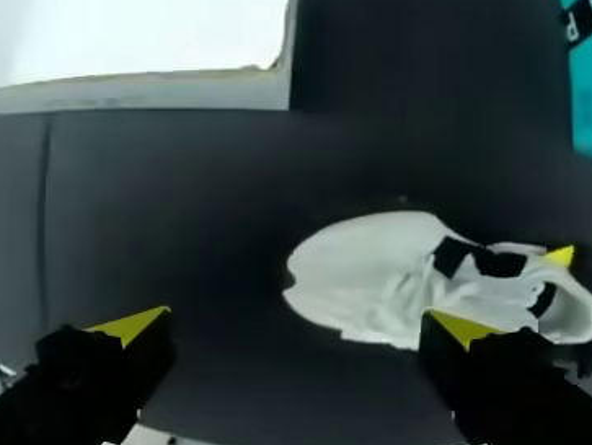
Is the separation between point 128,259 and the camera under 6 in? Answer yes or no.
No.
If I'm looking through this camera, how far away is point 141,85?
Its depth is about 9.0 in.
Give me the range from the camera to point 522,290.
Close to 9.0 in.
Is the separation between point 253,310 and the camera under 7 in? Answer yes or no.
No.
Tell me how far into the scene point 553,193 sits, measured from the camera.
Depth: 12.1 in.
Point 450,199 is how far from the camera?
Close to 12.2 in.
For the log: distance between point 253,310 and point 214,263?
I'd say 2.3 in.
